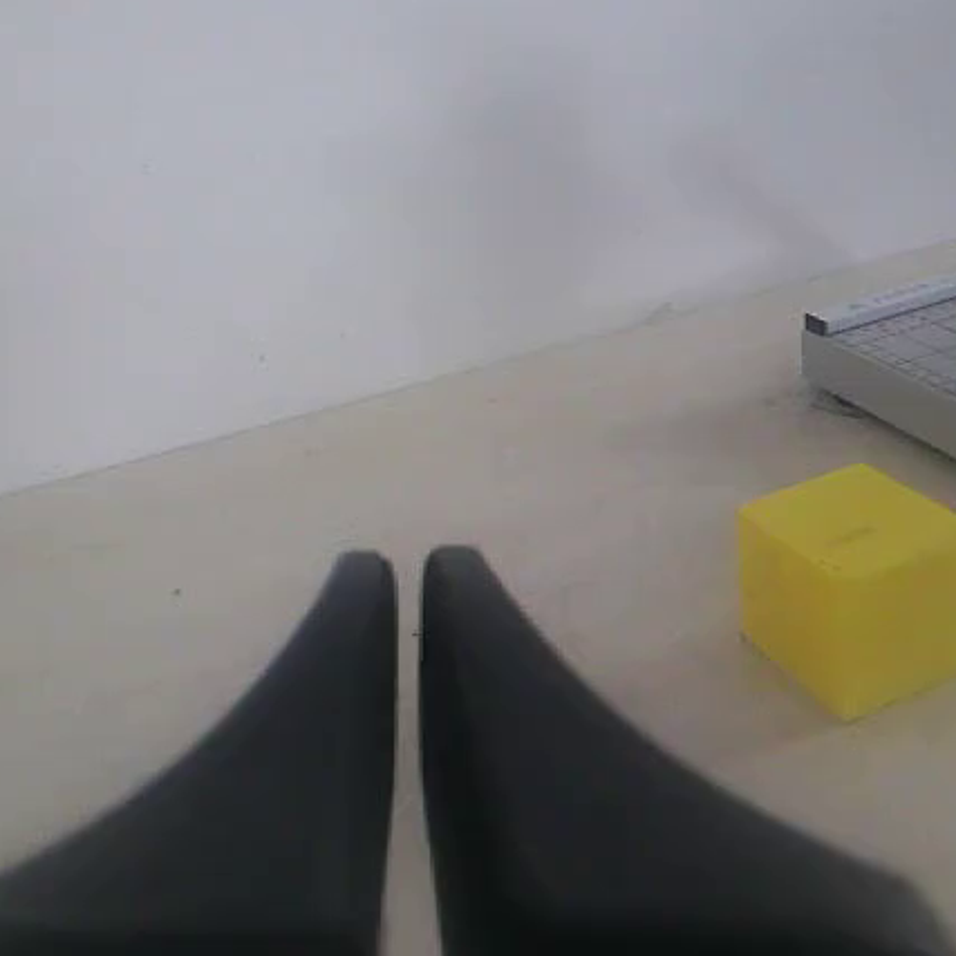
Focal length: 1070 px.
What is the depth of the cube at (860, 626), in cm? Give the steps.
Physical size ≈ 9.6 cm
Edges: (860, 464), (860, 717)
Size in pixels = 717 - 464 = 253 px
Depth = focal length × physical size / size in pixels = 1070 × 9.6 / 253 = 40.6 cm
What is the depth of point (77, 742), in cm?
43.8
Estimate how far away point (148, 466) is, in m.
0.650
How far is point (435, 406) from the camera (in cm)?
66.9
